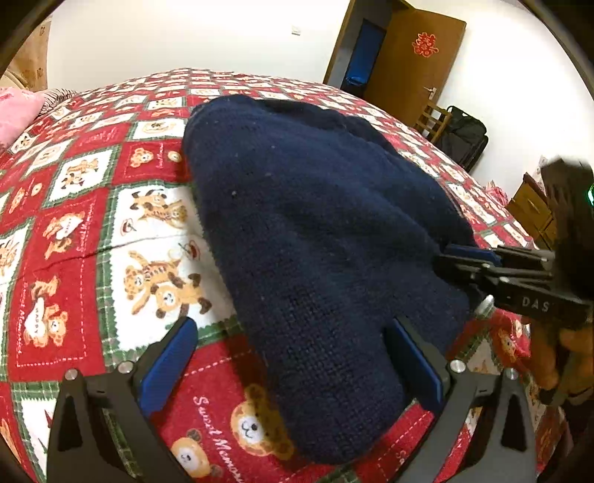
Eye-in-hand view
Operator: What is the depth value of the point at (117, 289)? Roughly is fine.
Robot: about 4 inches
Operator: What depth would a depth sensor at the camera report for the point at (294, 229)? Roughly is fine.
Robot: about 4 inches
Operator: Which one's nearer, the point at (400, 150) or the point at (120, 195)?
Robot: the point at (120, 195)
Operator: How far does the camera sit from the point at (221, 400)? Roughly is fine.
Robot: about 3 inches
